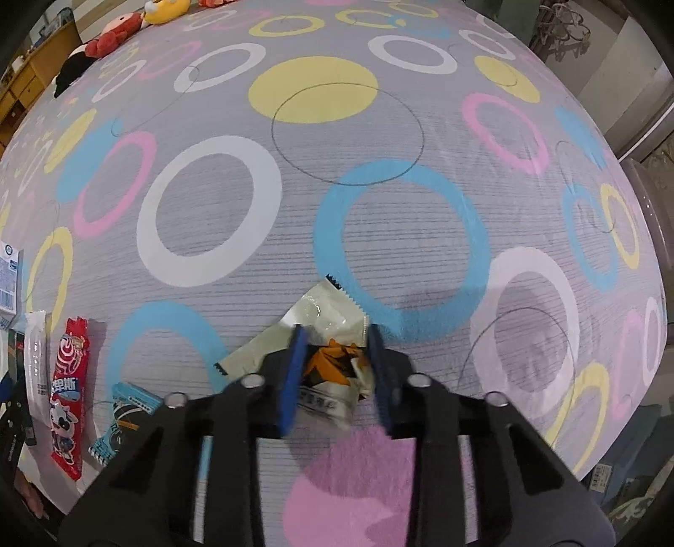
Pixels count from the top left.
From the viewpoint of this photo, the surface at (228, 368) is 11 centimetres away.
Measured point to point, the surface at (469, 430) and the surface at (378, 80) are 25 centimetres apart.
The direct distance between the surface at (228, 368) and the surface at (294, 84) works out to 21 centimetres.
Looking at the surface at (294, 84) and the surface at (433, 169), what sits nearer the lens is the surface at (433, 169).
Depth-wise, the surface at (237, 148) exceeds the surface at (144, 341) by 4 centimetres.
From the lens, the surface at (378, 80) is about 18 centimetres away.
The surface at (469, 430) lies at roughly 6 centimetres from the camera.
